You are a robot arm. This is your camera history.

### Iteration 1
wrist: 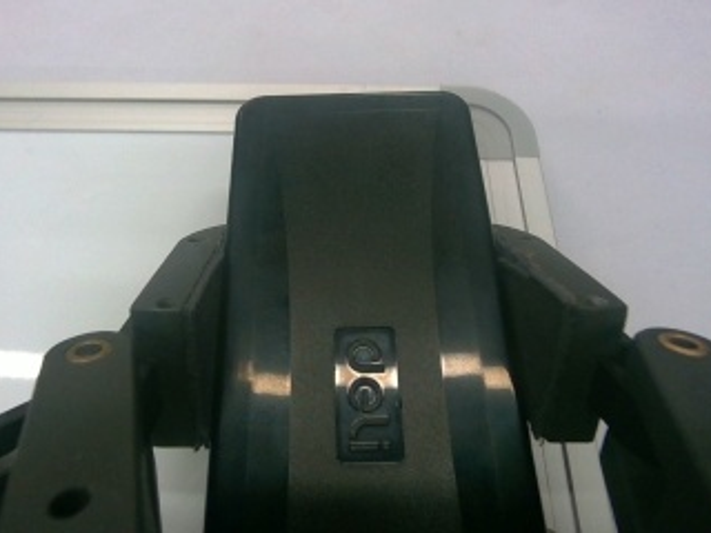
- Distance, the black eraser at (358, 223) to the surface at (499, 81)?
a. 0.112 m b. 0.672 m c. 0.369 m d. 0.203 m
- a. 0.112 m
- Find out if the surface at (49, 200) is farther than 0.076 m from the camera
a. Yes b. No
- a. Yes
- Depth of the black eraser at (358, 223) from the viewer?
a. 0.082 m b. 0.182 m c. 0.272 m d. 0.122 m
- a. 0.082 m
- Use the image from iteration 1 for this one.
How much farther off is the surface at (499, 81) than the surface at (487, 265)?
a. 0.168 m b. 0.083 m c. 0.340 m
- b. 0.083 m

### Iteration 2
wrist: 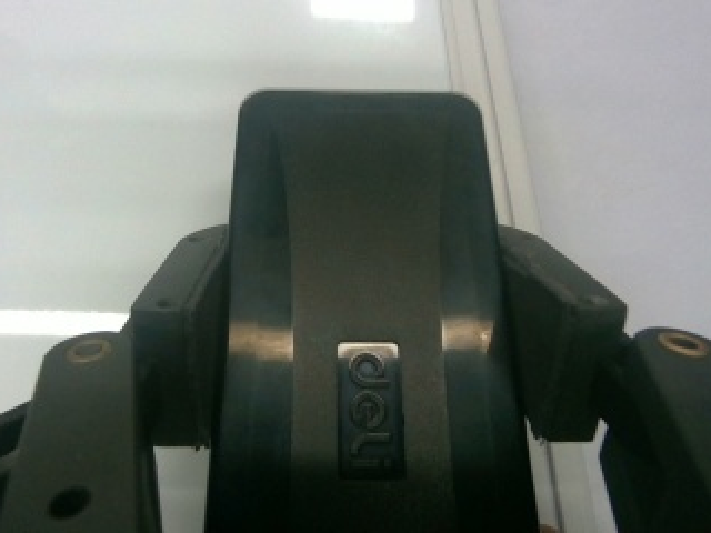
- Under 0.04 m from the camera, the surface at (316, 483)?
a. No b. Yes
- a. No
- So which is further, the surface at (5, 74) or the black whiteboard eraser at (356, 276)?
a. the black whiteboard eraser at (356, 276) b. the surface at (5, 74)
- b. the surface at (5, 74)

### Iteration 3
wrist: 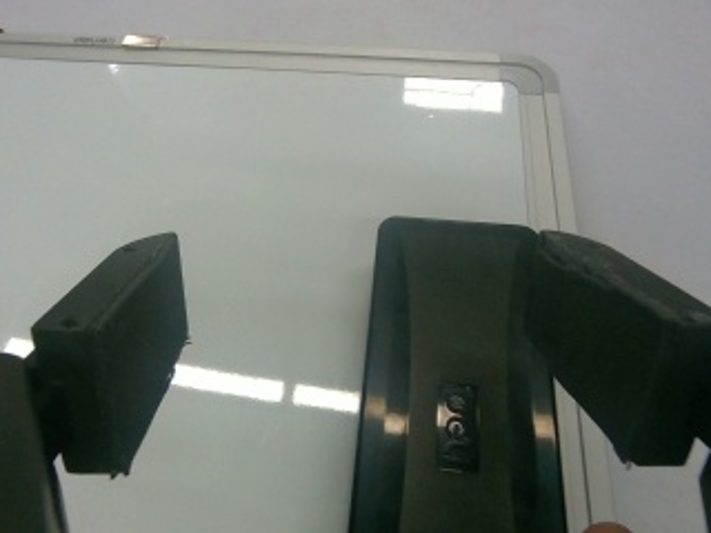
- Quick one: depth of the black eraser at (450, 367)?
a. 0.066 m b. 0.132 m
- b. 0.132 m
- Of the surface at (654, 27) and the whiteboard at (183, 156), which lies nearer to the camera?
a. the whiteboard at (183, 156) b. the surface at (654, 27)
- a. the whiteboard at (183, 156)
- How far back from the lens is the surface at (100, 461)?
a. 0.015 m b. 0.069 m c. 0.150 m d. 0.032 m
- b. 0.069 m
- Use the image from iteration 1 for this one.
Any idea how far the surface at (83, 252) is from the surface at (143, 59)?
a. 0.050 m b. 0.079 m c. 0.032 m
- b. 0.079 m
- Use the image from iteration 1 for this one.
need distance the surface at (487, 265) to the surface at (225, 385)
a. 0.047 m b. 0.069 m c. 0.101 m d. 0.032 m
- a. 0.047 m
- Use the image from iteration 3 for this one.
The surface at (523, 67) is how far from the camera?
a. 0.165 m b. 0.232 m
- b. 0.232 m
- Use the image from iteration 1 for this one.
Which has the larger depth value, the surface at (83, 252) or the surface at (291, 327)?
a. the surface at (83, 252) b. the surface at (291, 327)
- a. the surface at (83, 252)
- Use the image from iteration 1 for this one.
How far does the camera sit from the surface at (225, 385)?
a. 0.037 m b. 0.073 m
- b. 0.073 m
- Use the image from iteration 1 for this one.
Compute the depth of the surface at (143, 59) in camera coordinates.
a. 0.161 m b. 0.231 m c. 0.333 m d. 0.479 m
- a. 0.161 m
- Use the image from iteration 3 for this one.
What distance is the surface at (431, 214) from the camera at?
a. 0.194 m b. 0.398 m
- a. 0.194 m
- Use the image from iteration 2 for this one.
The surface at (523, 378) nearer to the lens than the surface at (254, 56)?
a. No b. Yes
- b. Yes
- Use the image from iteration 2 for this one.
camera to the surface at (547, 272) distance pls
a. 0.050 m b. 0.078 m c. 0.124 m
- b. 0.078 m
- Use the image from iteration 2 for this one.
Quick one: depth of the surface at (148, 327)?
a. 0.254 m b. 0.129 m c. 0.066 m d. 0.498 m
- c. 0.066 m
